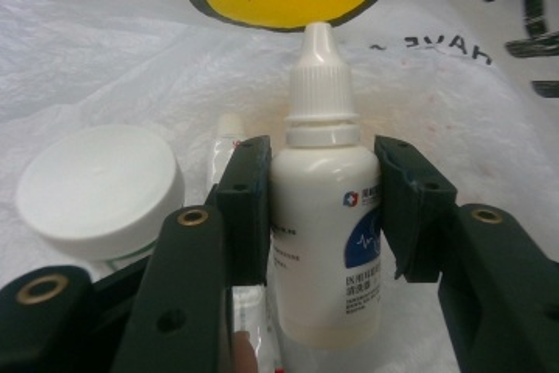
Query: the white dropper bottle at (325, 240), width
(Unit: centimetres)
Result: 3
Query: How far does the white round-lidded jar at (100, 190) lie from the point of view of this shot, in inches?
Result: 3
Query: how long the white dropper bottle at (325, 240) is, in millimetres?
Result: 99
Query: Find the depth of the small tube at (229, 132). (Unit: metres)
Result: 0.16
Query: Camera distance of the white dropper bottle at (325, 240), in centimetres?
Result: 9
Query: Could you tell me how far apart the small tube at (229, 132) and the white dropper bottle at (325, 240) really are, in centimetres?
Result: 8
